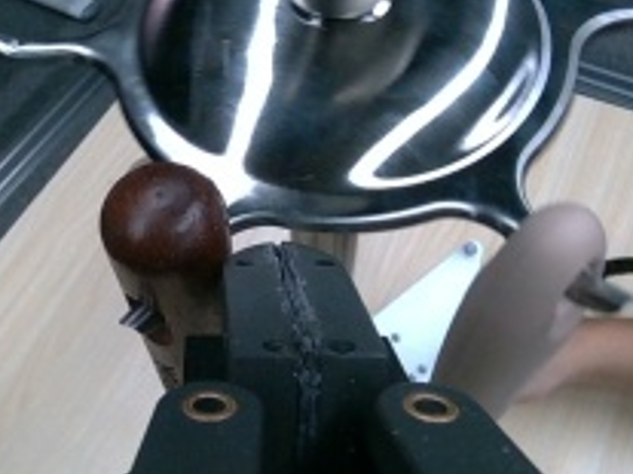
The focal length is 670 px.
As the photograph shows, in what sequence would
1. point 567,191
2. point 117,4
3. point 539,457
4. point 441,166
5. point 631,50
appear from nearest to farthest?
point 441,166, point 539,457, point 567,191, point 631,50, point 117,4

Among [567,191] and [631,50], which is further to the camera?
[631,50]

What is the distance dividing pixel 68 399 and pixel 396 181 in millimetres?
432

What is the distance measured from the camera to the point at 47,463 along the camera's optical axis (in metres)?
0.46

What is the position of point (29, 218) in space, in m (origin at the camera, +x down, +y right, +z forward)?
(-0.017, -0.259, 0.571)

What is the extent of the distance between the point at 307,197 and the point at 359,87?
0.02 metres

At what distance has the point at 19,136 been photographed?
4.875 feet

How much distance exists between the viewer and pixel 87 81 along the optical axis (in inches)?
61.98

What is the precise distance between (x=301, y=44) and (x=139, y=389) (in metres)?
0.41

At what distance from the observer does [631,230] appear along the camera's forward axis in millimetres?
568

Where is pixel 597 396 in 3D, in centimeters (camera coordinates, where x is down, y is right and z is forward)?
(11.3, 19.6, 49.8)

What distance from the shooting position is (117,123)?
629mm

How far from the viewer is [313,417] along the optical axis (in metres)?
0.08

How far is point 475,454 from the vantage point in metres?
0.07

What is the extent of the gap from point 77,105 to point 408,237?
1207mm

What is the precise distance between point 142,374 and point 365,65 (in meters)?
0.41

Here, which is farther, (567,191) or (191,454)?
(567,191)

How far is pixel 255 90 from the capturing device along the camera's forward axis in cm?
13.5

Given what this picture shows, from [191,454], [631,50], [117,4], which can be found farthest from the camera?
[117,4]

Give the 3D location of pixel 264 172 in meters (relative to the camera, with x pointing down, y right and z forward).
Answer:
(-0.012, -0.010, 0.125)

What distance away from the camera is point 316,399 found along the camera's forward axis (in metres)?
0.08

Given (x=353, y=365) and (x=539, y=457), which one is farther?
(x=539, y=457)

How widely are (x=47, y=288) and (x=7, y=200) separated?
97.9 cm
